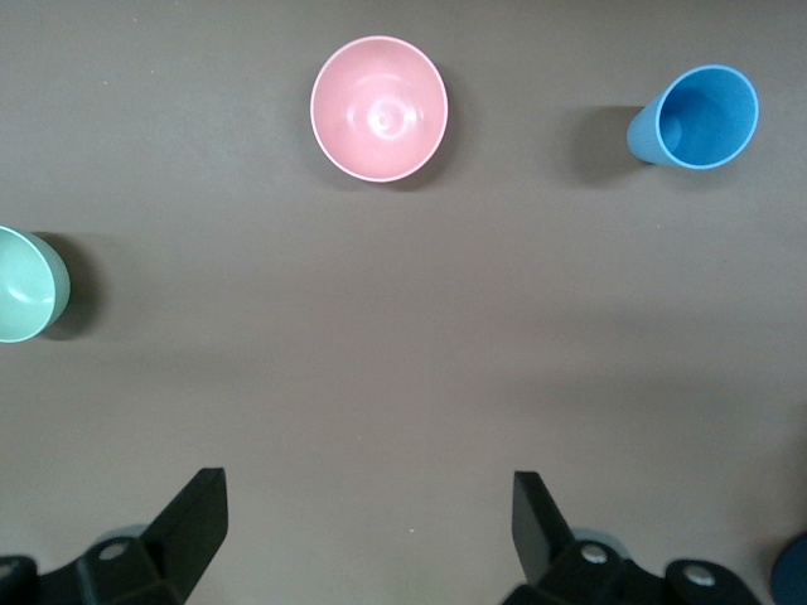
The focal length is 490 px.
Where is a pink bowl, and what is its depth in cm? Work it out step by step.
Pixel: (380, 101)
Edge pixels: (378, 37), (378, 180)
Size in the image = 180 - 37 = 143 px
Physical size: about 13.5 cm
Distance = focal length * physical size / size in the image = 490 * 13.5 / 143 = 46.3 cm
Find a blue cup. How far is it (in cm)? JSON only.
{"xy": [699, 125], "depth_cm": 47.2}
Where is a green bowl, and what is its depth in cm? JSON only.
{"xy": [34, 280], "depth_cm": 59.0}
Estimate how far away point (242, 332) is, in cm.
58.9
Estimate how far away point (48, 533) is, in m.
0.674
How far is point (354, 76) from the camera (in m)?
0.494
